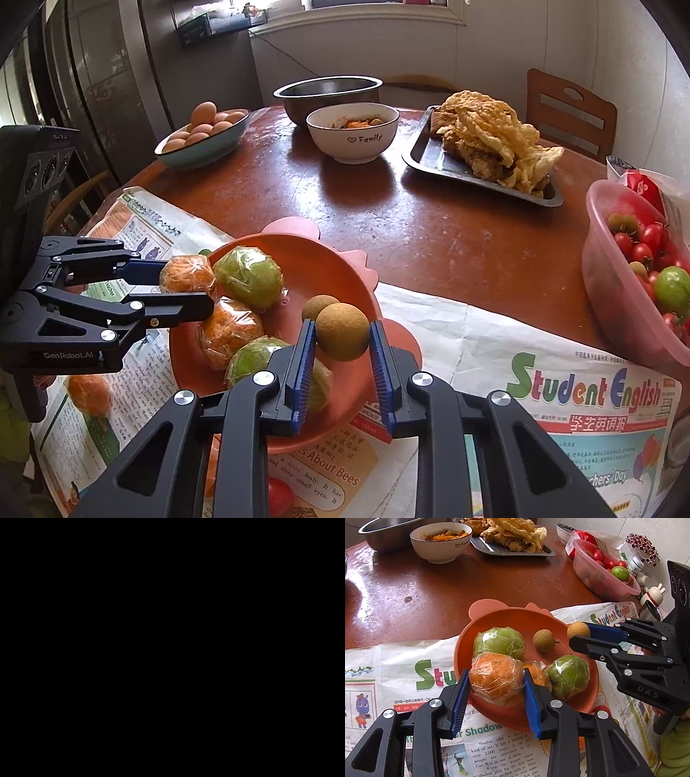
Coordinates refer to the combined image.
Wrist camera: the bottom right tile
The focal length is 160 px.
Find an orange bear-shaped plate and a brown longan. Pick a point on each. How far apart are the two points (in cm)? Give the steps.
Orange bear-shaped plate: at (495, 623), depth ~ 17.8 cm
Brown longan: at (543, 640), depth ~ 17.1 cm
Offset across the image ~ 5.6 cm
Depth offset = 17.8 - 17.1 = 0.7 cm
Distance = sqrt(offset across the image**2 + depth offset**2) = sqrt(5.6**2 + 0.7**2) = 5.6 cm
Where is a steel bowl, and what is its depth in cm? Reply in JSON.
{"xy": [396, 526], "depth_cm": 20.7}
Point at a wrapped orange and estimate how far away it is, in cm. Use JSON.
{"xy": [492, 685], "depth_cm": 9.8}
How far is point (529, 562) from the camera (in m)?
0.318
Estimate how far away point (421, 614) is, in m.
0.191
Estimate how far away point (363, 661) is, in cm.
13.3
